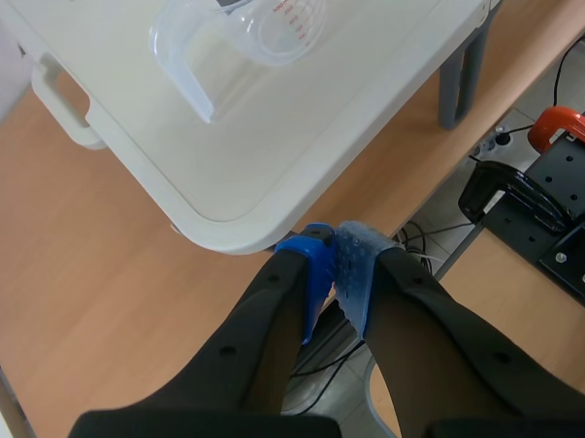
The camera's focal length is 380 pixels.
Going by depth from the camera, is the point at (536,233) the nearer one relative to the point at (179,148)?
No.
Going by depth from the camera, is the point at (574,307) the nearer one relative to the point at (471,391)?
No.
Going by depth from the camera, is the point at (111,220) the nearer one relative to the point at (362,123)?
No.
